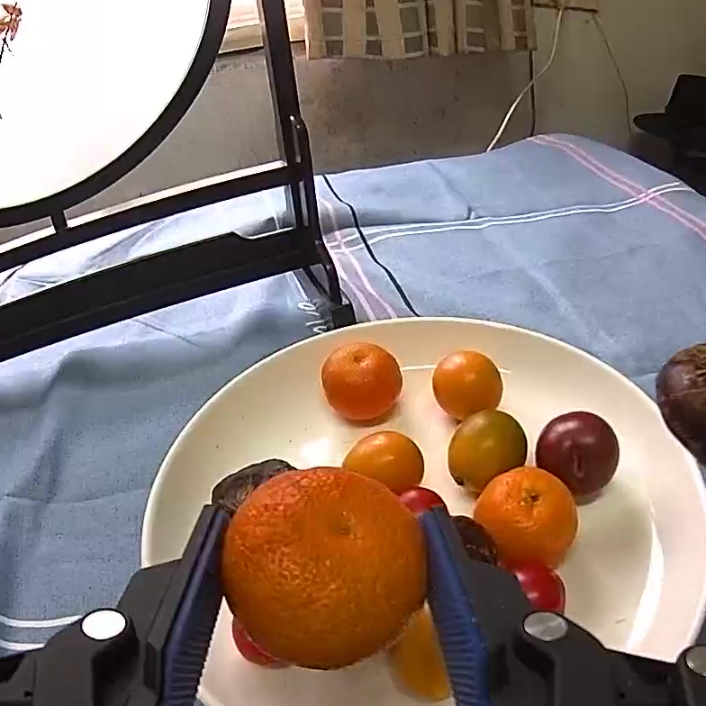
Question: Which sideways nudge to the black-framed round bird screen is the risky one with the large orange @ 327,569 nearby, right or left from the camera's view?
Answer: right

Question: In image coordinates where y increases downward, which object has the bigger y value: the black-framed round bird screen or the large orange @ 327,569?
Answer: the large orange

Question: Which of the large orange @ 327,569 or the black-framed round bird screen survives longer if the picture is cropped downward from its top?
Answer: the large orange

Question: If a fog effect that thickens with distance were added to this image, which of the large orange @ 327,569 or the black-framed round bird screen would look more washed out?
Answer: the black-framed round bird screen

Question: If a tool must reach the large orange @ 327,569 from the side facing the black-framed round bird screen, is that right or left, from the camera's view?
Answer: left

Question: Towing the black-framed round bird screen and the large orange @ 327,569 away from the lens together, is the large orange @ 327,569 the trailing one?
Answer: yes

